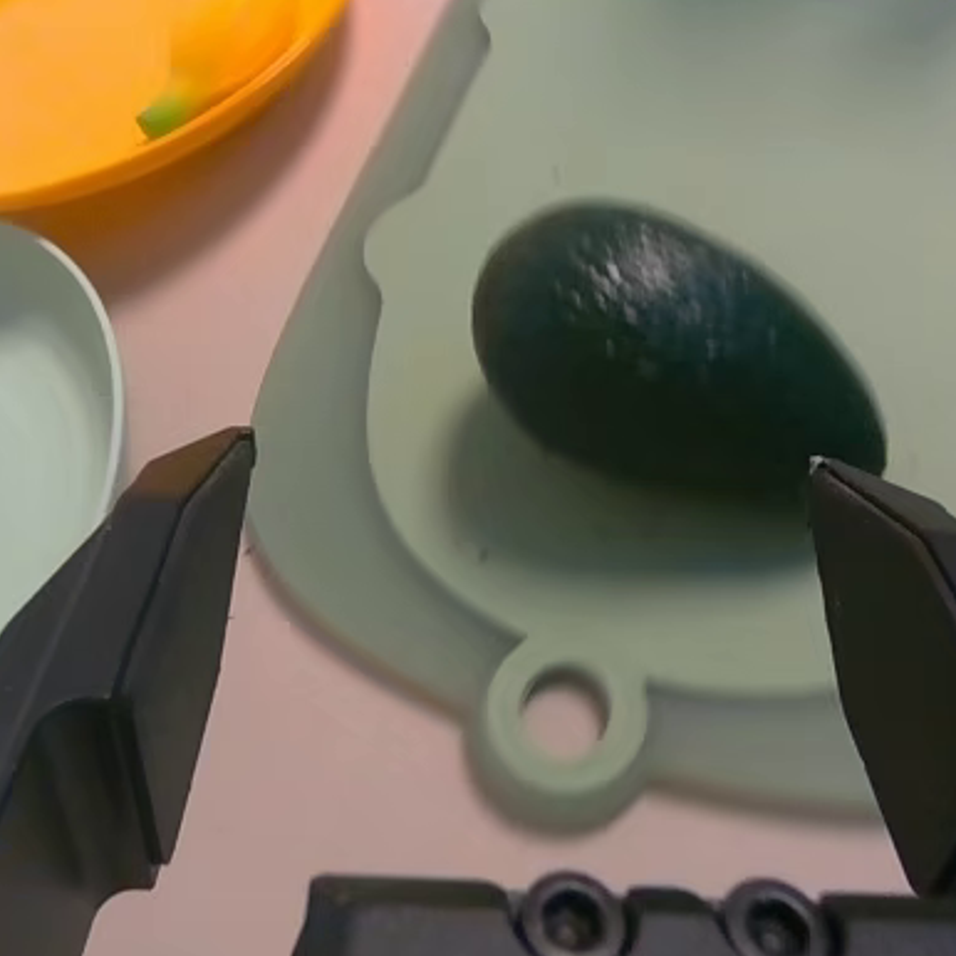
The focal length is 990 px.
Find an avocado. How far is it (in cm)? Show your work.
Pixel: (637, 347)
Endpoints: (478, 279), (884, 450)
Size in pixels = sqrt((884 - 478)^2 + (450 - 279)^2) = 441 px
True size ≈ 8.6 cm
Depth = focal length * true size / size in pixels = 990 * 8.6 / 441 = 19.3 cm
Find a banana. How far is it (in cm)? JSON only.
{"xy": [231, 28], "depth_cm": 30.5}
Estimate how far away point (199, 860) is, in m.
0.214
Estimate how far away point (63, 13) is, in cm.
37.3
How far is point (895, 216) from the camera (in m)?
0.245
